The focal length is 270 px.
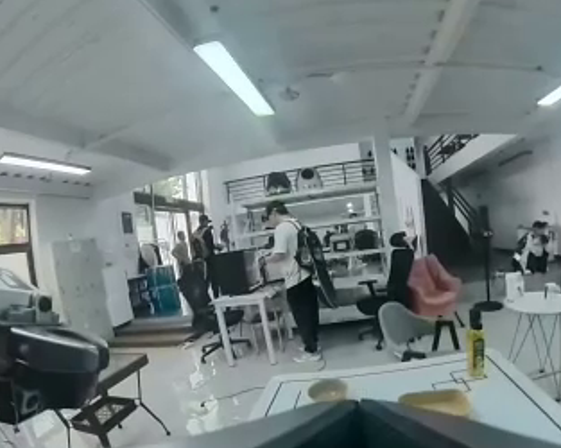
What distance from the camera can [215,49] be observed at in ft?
5.480

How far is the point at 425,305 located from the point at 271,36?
9.536ft

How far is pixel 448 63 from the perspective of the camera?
2.002m

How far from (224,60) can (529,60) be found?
2.856 meters

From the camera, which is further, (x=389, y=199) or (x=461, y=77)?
(x=389, y=199)

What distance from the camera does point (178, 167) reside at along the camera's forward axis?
449.0 centimetres

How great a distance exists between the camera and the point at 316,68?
2.544 metres

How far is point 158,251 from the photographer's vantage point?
20.349 feet

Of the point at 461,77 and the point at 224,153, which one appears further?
the point at 224,153

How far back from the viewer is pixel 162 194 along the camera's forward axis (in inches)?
252.20

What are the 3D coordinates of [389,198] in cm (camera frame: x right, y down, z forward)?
(144.8, -38.4, 343.7)

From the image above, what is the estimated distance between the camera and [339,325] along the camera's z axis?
3.427 meters

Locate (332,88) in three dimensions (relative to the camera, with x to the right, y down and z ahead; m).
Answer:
(0.522, -1.544, 2.920)

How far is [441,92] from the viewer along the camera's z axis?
281.7 centimetres

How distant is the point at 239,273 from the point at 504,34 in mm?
3439

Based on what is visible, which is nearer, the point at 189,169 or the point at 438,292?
the point at 438,292

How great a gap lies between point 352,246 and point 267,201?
1.240 m

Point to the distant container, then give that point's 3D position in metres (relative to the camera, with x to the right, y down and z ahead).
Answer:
(436, 398), at (0.364, 0.430, 0.495)
